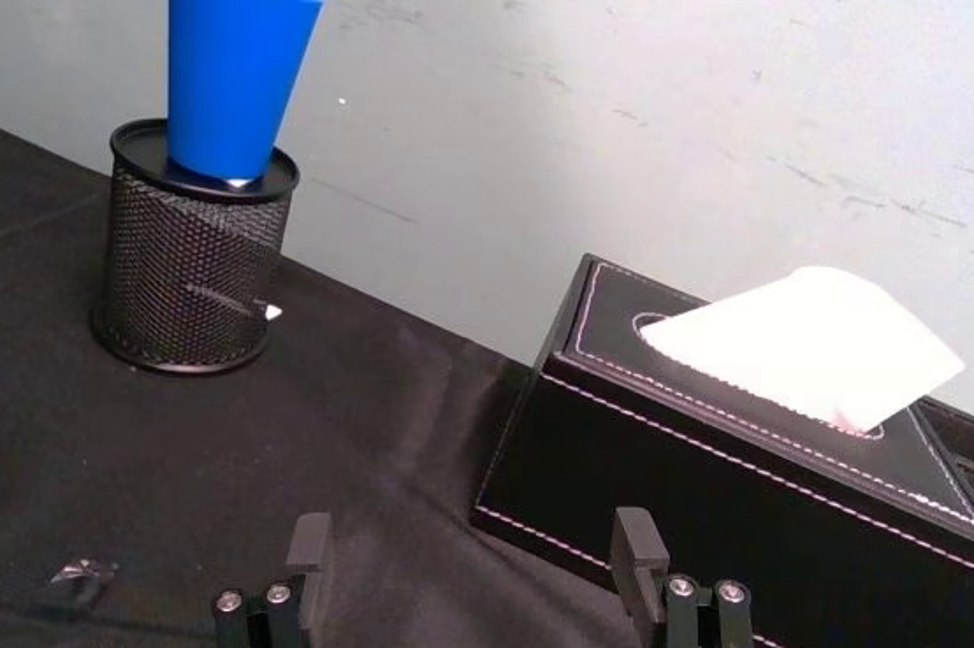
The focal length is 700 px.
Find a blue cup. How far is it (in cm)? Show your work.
Position in the image: (241, 23)
Edge pixels: (169, 53), (291, 93)
Apparent size = √((291 − 169)² + (93 − 53)²) = 128 px
Actual size ≈ 5.1 cm
Distance from the camera = focal length × actual size / apparent size = 700 × 5.1 / 128 = 27.9 cm
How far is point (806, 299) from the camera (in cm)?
28.5
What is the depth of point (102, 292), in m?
0.337
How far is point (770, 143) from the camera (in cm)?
57.4
